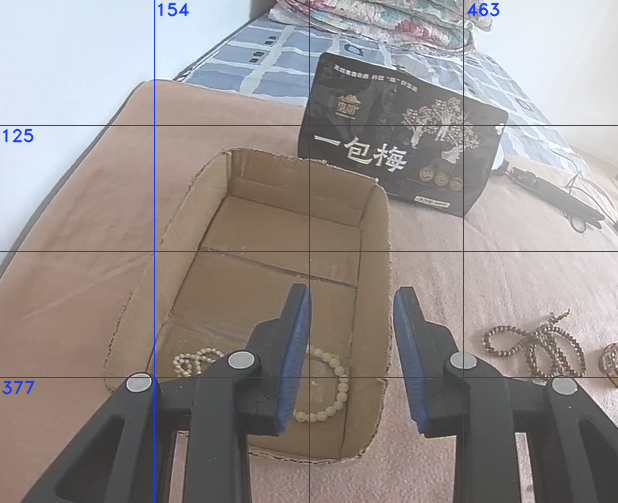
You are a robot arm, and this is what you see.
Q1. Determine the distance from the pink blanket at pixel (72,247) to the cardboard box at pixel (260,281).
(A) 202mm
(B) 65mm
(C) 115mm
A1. A

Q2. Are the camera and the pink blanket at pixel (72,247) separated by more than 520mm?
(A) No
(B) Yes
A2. A

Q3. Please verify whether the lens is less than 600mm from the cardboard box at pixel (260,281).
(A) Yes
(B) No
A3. A

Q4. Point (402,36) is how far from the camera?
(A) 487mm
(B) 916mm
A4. B

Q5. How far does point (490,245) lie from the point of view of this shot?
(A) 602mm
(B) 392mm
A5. B

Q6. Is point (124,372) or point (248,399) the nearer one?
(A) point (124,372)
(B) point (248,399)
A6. B

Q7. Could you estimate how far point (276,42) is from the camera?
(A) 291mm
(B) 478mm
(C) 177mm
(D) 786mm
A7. D

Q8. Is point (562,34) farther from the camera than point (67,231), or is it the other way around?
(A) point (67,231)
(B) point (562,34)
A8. B

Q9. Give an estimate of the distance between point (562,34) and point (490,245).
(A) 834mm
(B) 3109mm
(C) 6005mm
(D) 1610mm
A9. D

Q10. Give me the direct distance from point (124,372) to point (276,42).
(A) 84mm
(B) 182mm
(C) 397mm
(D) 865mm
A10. D

